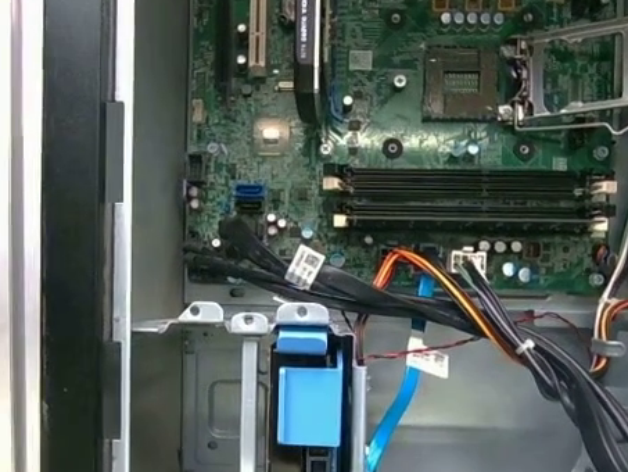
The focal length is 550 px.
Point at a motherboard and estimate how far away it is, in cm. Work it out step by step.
Pixel: (354, 122)
Endpoints: (189, 137), (612, 137)
Apparent span = 612 - 189 = 423 px
True span ≈ 24.2 cm
Distance from the camera = focal length · true span / apparent span = 550 · 24.2 / 423 = 31.5 cm
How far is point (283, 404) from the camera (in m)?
0.183
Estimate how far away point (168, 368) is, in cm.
30.7
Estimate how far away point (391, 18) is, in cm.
31.6
